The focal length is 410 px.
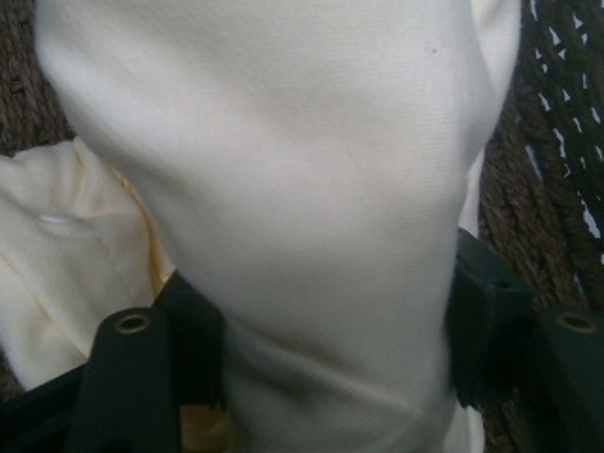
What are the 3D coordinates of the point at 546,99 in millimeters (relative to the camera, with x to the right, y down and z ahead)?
(94, -49, 160)

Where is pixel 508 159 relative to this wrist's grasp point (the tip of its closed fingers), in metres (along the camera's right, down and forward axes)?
(0.076, -0.034, 0.049)

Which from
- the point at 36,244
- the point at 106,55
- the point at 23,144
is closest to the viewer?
the point at 106,55

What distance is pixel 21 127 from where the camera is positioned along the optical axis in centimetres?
14.3

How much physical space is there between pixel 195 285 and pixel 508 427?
131 mm

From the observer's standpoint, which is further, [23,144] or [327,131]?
[23,144]

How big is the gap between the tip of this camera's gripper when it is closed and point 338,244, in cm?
5.0

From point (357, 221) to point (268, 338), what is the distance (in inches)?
1.04

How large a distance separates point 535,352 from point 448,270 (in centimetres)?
1.9

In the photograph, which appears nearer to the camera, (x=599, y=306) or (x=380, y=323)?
(x=380, y=323)

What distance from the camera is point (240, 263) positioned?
65mm

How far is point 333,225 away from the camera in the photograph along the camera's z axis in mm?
63

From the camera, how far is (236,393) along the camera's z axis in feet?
0.258

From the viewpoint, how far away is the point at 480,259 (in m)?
0.084

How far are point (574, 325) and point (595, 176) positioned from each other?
10.4cm

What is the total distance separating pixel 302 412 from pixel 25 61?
0.511ft

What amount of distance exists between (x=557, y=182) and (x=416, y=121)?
130 millimetres

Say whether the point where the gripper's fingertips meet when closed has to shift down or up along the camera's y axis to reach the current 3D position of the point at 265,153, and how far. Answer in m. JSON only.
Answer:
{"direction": "up", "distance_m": 0.018}

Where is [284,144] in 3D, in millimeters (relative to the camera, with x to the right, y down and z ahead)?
(-3, -12, 61)

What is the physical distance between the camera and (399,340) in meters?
0.073

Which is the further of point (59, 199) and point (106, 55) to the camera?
point (59, 199)

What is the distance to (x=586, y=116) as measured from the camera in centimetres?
14.5

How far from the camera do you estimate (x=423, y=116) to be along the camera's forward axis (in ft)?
0.201

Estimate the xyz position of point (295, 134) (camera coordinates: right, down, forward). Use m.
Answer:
(-0.001, -0.014, 0.061)

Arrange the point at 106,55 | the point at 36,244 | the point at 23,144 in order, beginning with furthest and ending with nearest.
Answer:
the point at 23,144, the point at 36,244, the point at 106,55

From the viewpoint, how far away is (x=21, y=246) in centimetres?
10.7

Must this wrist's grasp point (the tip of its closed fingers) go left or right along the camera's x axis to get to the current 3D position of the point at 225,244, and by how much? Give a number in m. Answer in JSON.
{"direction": "left", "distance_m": 0.018}
